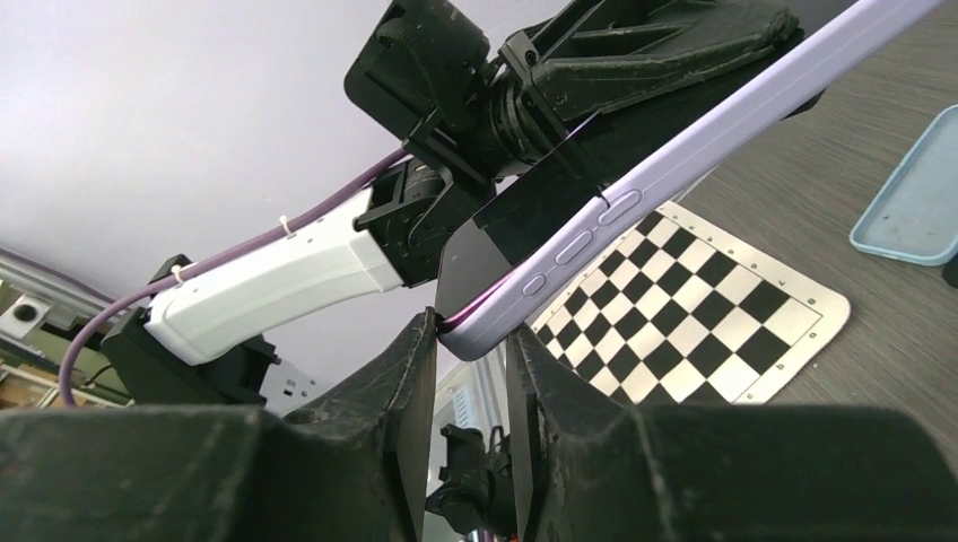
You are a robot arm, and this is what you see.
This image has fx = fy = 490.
For alignment with the light blue case at 906,228, what lateral step should the arm take?
a. 35.9 cm left
b. 35.9 cm right
b
The lilac phone case at 740,123: nearer than 4 cm to the end effector's fingertips?
a. No
b. Yes
a
Measured only along the gripper's pointing direction, how far away from the fingertips is the light blue case at 906,228?
a. 20.6 cm
b. 13.8 cm
c. 9.2 cm
a
